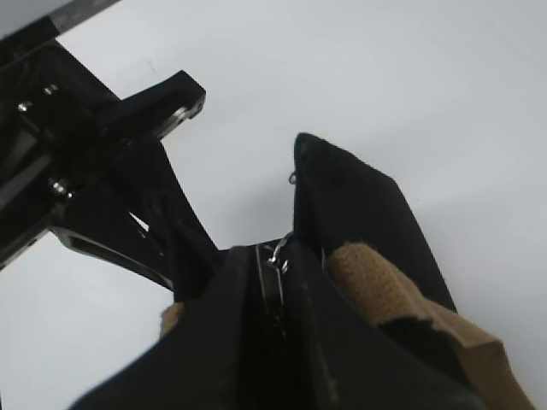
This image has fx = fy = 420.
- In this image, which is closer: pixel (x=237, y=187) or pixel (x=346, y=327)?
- pixel (x=346, y=327)
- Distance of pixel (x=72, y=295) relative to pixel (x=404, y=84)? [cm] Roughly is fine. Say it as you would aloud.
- thirty-eight centimetres
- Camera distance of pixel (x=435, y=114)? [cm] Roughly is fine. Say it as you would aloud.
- forty-one centimetres
